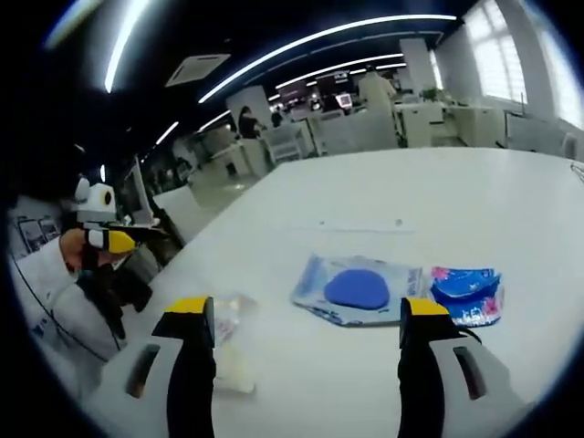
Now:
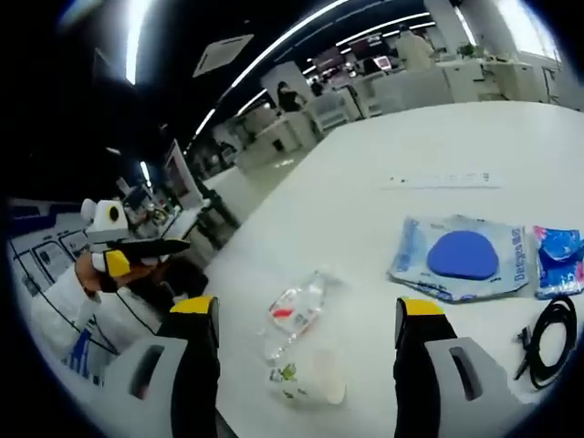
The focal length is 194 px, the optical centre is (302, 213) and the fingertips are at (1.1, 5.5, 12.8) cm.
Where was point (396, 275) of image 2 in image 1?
[296, 300]
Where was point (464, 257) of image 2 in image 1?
[356, 291]
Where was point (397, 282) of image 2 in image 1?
[296, 305]
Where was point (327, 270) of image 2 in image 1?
[245, 291]
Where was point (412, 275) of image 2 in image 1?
[310, 301]
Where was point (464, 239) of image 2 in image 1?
[360, 276]
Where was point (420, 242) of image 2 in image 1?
[321, 275]
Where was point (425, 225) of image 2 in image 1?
[327, 263]
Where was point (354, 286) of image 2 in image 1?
[263, 306]
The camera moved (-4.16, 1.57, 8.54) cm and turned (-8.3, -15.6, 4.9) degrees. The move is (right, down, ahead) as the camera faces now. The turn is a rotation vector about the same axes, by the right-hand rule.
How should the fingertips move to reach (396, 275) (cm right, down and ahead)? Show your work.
In image 1: (296, 300)
Lens distortion: too large to triangulate
Estimated depth ≈ 23.6 cm
Right of the camera ≈ 13.0 cm
Down from the camera ≈ 8.6 cm
From the fingertips = (right, down, depth) − fingertips = (13.0, 8.6, 23.6) − (1.1, 5.5, 12.8) = (11.9, 3.1, 10.8) cm
Would closing now pinch that exact spot? no
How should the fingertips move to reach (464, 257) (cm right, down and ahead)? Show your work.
In image 1: (356, 291)
Lens distortion: too large to triangulate
Estimated depth ≈ 18.5 cm
Right of the camera ≈ 21.7 cm
Down from the camera ≈ 5.9 cm
From the fingertips = (right, down, depth) − fingertips = (21.7, 5.9, 18.5) − (1.1, 5.5, 12.8) = (20.6, 0.4, 5.7) cm
Would closing now pinch that exact spot? no
